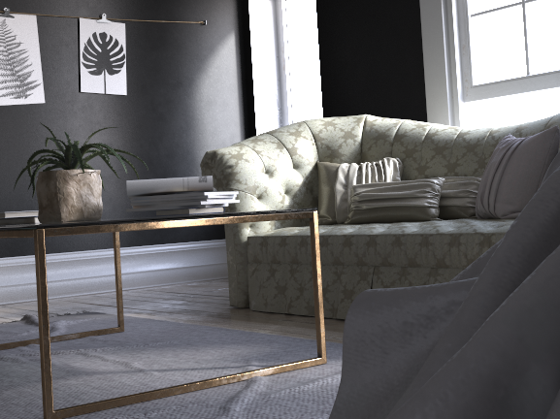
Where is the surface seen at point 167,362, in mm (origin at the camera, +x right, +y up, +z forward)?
(-432, -586, 3291)

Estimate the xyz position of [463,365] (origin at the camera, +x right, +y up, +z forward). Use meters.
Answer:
(0.11, -0.09, 0.51)

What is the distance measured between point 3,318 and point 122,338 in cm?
145

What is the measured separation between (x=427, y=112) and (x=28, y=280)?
302cm

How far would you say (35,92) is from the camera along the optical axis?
6162 mm

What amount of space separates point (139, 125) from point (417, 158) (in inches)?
98.6

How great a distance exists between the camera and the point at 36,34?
6181 mm

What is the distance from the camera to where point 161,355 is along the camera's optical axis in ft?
11.3

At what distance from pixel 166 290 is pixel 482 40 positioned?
283cm

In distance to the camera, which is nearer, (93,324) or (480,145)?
(93,324)

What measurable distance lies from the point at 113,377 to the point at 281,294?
5.77 feet

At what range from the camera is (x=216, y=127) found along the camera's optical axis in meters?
7.24

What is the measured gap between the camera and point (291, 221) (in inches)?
204

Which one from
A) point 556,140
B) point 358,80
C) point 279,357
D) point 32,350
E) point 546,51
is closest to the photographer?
point 279,357

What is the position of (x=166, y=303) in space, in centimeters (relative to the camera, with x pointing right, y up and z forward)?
(-73, -60, 551)

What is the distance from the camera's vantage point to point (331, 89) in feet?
21.9

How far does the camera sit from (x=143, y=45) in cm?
678

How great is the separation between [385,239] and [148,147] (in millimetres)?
3142

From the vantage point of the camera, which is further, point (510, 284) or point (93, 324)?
point (93, 324)

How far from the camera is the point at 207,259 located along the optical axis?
7099 millimetres

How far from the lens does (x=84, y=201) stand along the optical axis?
10.4 feet

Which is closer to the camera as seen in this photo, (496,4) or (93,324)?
(93,324)

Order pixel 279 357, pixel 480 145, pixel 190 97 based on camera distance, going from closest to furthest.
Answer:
pixel 279 357
pixel 480 145
pixel 190 97
